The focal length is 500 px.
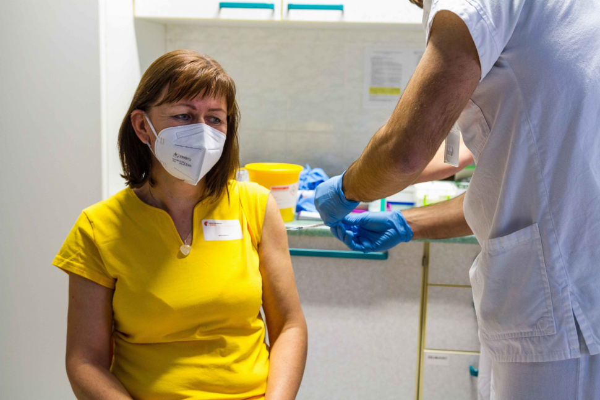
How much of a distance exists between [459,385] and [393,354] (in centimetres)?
27

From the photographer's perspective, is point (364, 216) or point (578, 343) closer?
point (578, 343)

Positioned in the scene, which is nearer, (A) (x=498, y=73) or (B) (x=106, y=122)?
(A) (x=498, y=73)

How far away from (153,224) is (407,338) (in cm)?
115

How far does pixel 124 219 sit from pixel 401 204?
1.31 metres

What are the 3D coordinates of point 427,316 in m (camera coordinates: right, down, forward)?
(0.48, 0.44, 1.86)

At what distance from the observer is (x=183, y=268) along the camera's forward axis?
3.70 ft

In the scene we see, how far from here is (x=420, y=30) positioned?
2.29m

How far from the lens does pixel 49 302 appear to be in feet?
6.32

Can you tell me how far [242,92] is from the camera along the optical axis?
8.03ft

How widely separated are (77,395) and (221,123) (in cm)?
70

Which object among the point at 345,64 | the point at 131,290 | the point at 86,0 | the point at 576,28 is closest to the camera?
the point at 576,28

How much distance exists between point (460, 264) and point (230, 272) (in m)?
1.01

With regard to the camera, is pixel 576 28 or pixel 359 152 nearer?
pixel 576 28

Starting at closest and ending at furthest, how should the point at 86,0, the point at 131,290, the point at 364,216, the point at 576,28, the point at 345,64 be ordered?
the point at 576,28 < the point at 131,290 < the point at 364,216 < the point at 86,0 < the point at 345,64

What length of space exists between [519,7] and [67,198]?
167 centimetres

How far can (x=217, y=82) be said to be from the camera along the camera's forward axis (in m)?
1.17

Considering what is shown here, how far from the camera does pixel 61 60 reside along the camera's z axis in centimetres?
177

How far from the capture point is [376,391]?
193 cm

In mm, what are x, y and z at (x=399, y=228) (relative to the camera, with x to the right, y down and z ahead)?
(272, 78, 1359)

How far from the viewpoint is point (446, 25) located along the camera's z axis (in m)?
0.74

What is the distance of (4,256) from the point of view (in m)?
1.91

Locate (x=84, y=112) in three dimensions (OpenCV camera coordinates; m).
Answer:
(-0.78, -0.32, 1.79)
